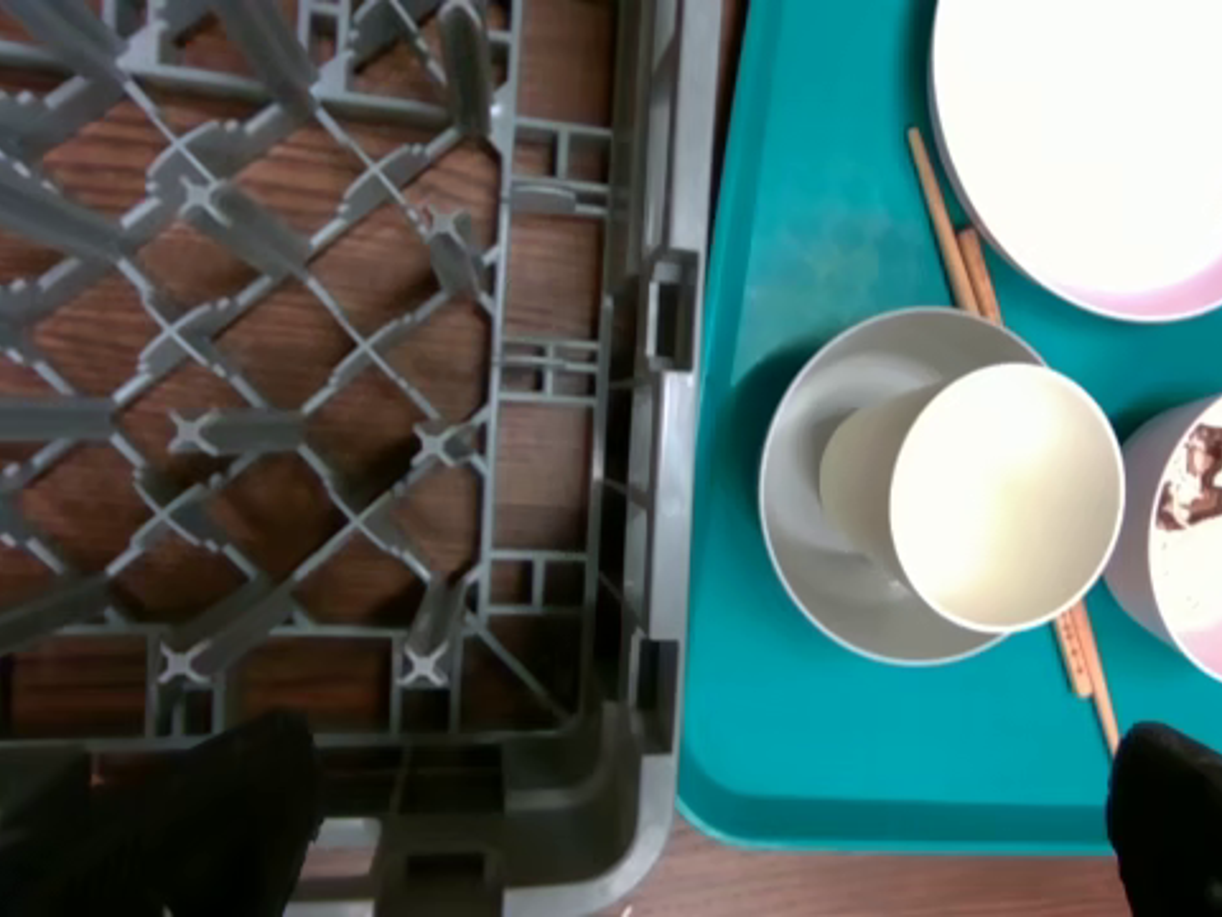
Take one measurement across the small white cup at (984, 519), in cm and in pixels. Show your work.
True size ≈ 7.5 cm
Edges: (941, 385), (1020, 630)
Size in pixels = sqrt((1020 - 941)^2 + (630 - 385)^2) = 257 px
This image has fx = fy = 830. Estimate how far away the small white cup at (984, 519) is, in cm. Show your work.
Depth = focal length * true size / size in pixels = 830 * 7.5 / 257 = 24.2 cm
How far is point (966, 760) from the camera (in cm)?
33.8
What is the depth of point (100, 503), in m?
0.26
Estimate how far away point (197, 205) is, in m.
0.18
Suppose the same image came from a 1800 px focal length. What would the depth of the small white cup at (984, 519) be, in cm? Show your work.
Depth = focal length * true size / size in pixels = 1800 * 7.5 / 257 = 52.5 cm
